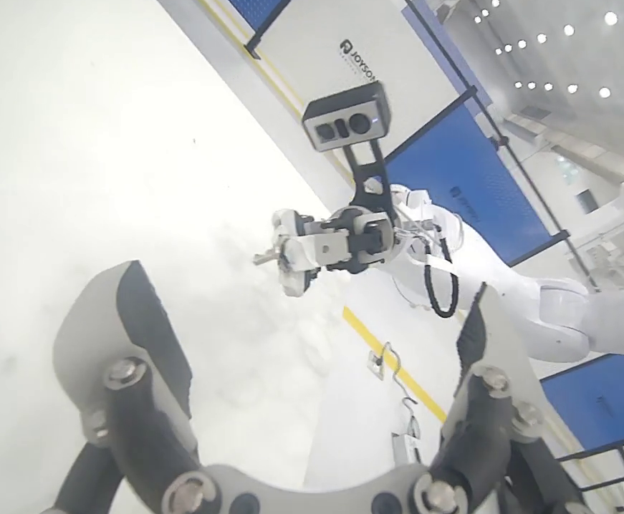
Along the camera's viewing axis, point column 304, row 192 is 66.3 cm out.
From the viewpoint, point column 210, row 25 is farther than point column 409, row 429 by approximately 106.1 cm.
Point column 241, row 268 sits 40.0 cm from the camera.
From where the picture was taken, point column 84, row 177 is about 30.4 cm away.
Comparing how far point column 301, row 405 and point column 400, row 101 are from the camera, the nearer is point column 301, row 405.
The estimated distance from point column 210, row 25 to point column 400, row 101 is 160.9 cm.
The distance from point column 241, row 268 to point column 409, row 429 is 162.3 cm.
